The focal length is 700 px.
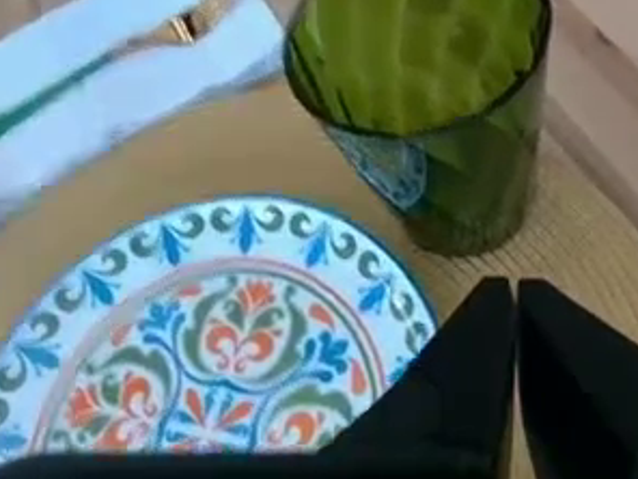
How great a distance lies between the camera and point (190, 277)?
34.0 centimetres

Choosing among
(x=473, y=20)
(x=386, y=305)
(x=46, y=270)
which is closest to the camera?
(x=473, y=20)

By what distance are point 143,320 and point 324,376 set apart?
91 mm

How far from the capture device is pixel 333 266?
1.032 ft

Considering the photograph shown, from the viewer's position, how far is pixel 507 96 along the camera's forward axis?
211mm

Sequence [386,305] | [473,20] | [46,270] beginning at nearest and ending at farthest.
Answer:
1. [473,20]
2. [386,305]
3. [46,270]

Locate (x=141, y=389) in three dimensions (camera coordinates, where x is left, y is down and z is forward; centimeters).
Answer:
(7.4, 6.4, 32.6)

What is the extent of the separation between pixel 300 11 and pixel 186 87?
6.31 inches

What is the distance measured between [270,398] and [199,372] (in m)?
0.036

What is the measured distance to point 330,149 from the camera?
1.159 ft

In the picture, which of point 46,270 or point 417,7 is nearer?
point 417,7

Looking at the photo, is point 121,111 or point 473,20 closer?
point 473,20

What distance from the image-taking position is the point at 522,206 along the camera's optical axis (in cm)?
29.0

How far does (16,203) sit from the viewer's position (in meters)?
0.395

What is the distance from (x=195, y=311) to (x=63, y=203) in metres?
0.104

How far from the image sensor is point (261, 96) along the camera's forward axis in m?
0.382

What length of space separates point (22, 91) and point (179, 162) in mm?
120

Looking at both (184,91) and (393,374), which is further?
(184,91)

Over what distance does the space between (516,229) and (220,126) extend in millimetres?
168

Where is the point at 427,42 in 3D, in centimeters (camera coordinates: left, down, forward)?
(-4.3, -7.9, 27.4)

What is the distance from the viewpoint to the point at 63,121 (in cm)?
41.1

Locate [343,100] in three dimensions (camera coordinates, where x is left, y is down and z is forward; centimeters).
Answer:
(-1.0, -5.2, 26.5)

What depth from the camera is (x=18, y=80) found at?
1.430 feet
